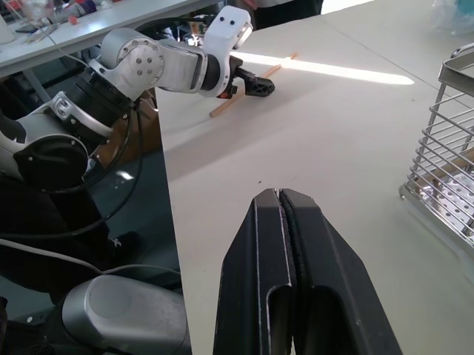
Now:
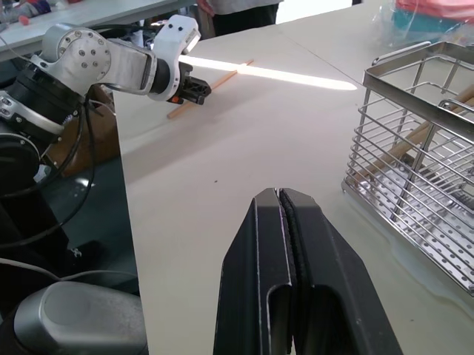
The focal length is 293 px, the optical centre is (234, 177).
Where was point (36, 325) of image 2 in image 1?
[82, 316]
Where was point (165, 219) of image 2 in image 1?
[208, 219]
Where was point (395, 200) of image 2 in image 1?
[466, 210]
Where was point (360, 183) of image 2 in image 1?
[422, 189]
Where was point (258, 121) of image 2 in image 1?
[304, 118]
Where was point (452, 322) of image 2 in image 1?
out of view
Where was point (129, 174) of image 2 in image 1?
[172, 172]
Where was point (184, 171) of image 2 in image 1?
[227, 170]
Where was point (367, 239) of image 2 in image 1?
[431, 252]
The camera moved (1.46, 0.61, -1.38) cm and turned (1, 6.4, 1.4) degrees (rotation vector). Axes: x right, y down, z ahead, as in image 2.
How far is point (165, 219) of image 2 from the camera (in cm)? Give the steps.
Same point in image 1: (208, 219)
Lens distortion: small
Corrected for the turn = (208, 219) rotated by (-1, -6.4, -1.4) degrees = (176, 226)
Parallax in x = 176 - 165 = 11 px
Pixels from centre = 176 - 234 = -58 px
Depth = (focal length · move right - pixels from centre · move ahead) / parallax = (293 · 1.46 - (-58) · (-1.38)) / 11 = (427.78 - 80.04) / 11 = 347.74 / 11 = 31.6 cm
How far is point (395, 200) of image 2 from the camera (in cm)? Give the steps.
Same point in image 1: (466, 210)
Lens distortion: small
Corrected for the turn = (466, 210) rotated by (-1, -6.4, -1.4) degrees = (418, 208)
Parallax in x = 418 - 395 = 23 px
Pixels from centre = 418 - 234 = 184 px
Depth = (focal length · move right - pixels from centre · move ahead) / parallax = (293 · 1.46 - 184 · (-1.38)) / 23 = (427.78 - (-253.92)) / 23 = 681.7 / 23 = 29.6 cm
